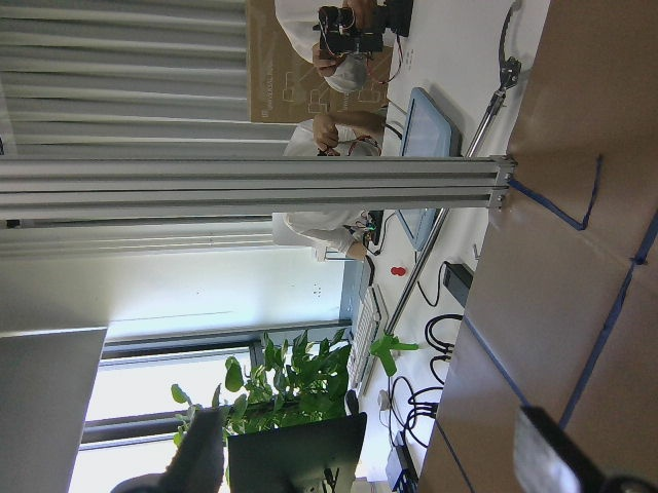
Quick one: depth of the spot at (350, 406)? 1.651 m.
What's the z-distance of the spot at (549, 84) from the camera? 0.541 m.
Does the spot at (404, 106) lie farther from the camera than the spot at (527, 29)? (yes/no) Yes.
